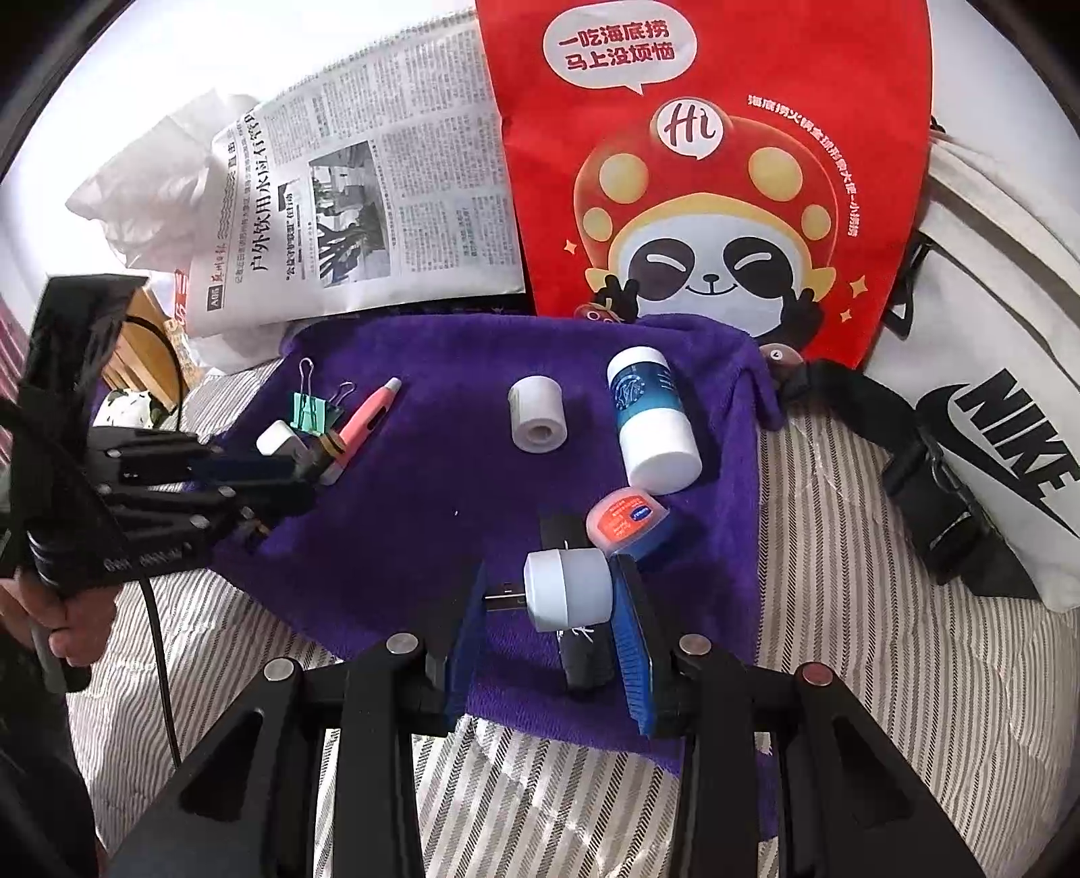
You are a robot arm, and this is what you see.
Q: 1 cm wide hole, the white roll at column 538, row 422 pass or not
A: No.
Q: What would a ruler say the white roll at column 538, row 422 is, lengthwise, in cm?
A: 4.1
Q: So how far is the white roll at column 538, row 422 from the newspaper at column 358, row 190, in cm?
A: 20.9
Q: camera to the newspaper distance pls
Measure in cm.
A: 22.0
